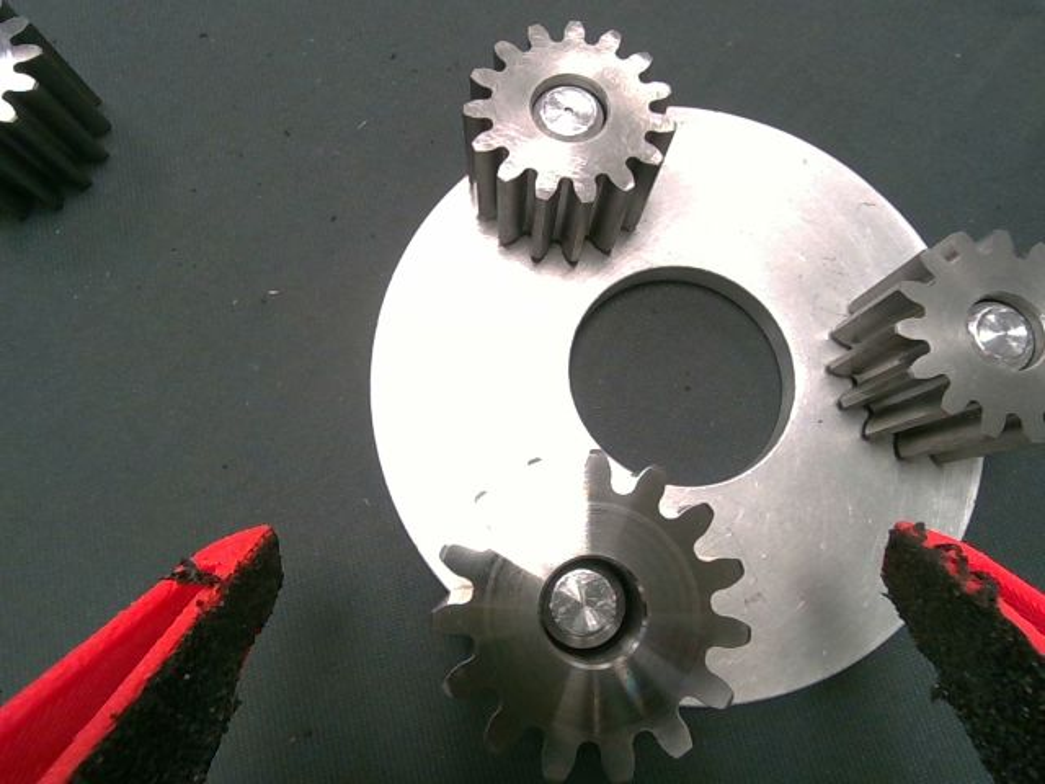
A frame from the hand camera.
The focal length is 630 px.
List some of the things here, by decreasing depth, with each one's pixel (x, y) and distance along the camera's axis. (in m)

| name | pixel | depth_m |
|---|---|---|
| metal gear | [51, 121] | 0.139 |
| metal gear | [567, 144] | 0.121 |
| metal gear | [944, 355] | 0.114 |
| metal gear | [596, 629] | 0.100 |

